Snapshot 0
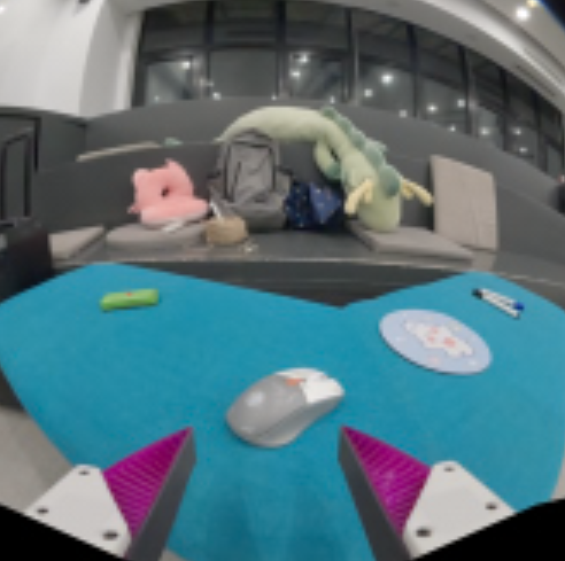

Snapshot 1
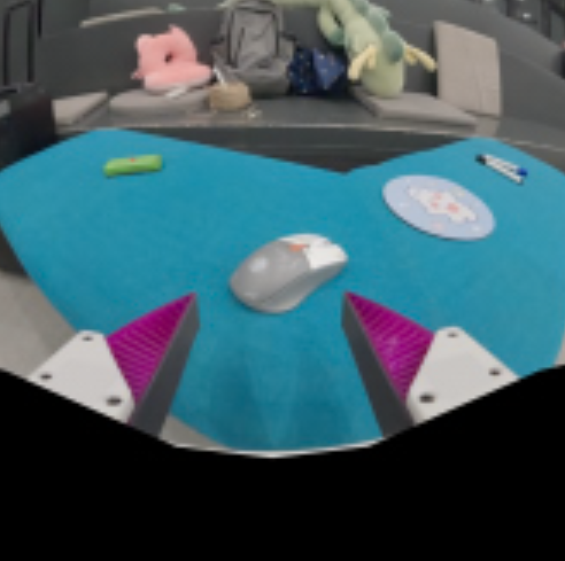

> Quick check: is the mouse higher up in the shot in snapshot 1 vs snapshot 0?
yes
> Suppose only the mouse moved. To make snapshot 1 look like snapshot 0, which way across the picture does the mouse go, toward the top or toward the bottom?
toward the bottom
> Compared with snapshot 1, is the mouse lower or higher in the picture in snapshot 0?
lower
